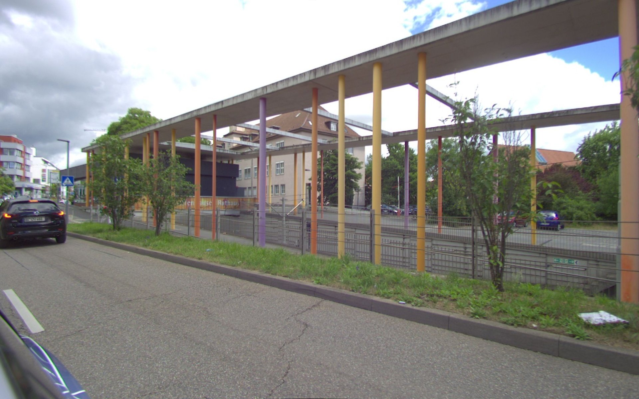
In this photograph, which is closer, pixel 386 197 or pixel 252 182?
pixel 386 197

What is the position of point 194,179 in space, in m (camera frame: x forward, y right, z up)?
(18.13, -6.55, 1.01)

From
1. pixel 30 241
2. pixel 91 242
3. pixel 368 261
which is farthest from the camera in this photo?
pixel 368 261

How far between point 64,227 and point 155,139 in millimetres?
11804

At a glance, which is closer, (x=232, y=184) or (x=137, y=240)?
(x=137, y=240)

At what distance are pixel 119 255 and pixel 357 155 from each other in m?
50.1

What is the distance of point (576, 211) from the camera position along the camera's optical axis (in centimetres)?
2901

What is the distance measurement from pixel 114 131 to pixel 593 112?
221 ft

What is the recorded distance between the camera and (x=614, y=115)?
1553 centimetres

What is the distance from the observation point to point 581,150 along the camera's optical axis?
40.2 meters

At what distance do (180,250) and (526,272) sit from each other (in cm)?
1659

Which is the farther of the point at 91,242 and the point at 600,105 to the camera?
the point at 600,105

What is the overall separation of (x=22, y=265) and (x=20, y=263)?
518 mm

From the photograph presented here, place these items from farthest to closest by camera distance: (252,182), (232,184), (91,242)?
1. (252,182)
2. (232,184)
3. (91,242)

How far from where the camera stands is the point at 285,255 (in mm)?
14680

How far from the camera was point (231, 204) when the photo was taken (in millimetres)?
33719

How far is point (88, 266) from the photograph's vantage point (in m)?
8.26

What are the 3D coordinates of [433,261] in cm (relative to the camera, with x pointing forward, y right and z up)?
(2021, 722, -373)

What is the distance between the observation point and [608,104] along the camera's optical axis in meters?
14.8

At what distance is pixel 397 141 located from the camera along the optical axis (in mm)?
23213

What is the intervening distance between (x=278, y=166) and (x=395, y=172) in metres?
19.1

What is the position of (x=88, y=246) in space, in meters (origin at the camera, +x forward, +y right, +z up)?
(12.22, -8.31, -1.71)

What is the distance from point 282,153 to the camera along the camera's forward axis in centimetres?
3078
